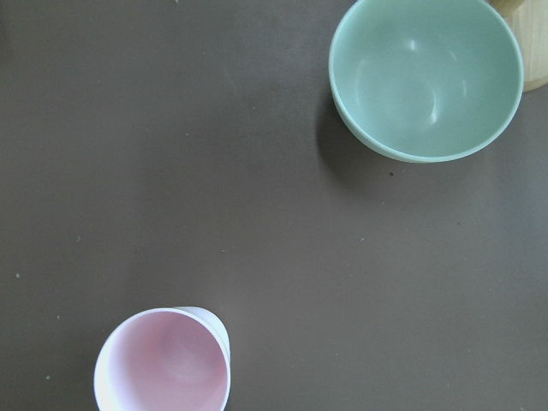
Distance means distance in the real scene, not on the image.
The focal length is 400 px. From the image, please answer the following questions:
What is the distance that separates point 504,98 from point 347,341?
209 mm

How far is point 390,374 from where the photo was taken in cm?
29.9

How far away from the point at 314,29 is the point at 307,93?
57mm

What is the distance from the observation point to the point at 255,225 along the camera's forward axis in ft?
1.03

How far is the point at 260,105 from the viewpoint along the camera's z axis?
32.7cm

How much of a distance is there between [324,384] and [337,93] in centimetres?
21.3

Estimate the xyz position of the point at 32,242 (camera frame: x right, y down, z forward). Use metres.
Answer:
(-0.192, 0.030, 0.312)

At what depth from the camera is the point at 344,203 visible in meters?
0.32

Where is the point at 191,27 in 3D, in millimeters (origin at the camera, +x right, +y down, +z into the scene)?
(-71, -150, 336)

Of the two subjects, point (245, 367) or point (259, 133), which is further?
point (259, 133)

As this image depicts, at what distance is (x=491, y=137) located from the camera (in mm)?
265

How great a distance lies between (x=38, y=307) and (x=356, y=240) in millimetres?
253

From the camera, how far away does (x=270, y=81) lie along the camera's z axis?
1.082 feet

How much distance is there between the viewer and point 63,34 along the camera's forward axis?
0.34 meters

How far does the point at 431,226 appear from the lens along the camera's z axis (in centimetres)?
31.4

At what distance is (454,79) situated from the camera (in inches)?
12.08

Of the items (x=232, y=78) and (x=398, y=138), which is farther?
(x=232, y=78)

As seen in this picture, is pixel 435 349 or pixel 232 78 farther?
pixel 232 78

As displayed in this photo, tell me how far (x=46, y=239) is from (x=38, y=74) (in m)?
0.14

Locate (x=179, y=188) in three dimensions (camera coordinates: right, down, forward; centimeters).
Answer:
(-7.7, -1.2, 31.8)

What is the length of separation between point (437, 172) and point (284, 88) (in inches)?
5.61
